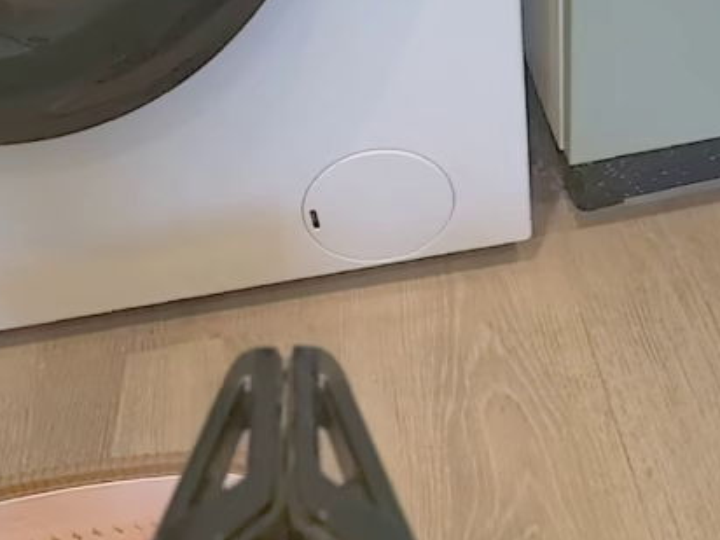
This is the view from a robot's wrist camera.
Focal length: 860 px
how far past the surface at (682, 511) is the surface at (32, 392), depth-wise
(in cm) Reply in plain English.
Subtracting the depth of the surface at (682, 511) from that of the surface at (32, 392) gives 15.1 cm.
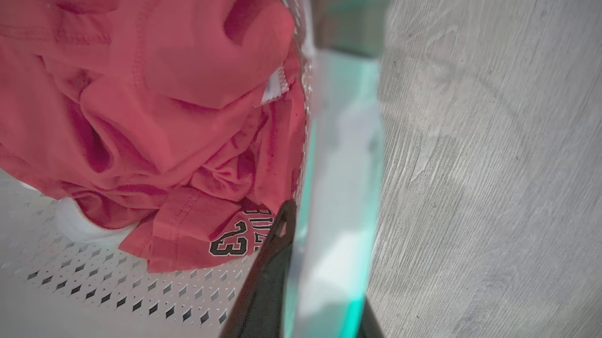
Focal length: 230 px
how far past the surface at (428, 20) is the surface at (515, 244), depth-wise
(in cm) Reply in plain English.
Subtracting the depth of the surface at (428, 20) from that of the surface at (515, 244) gives 4.0 cm.
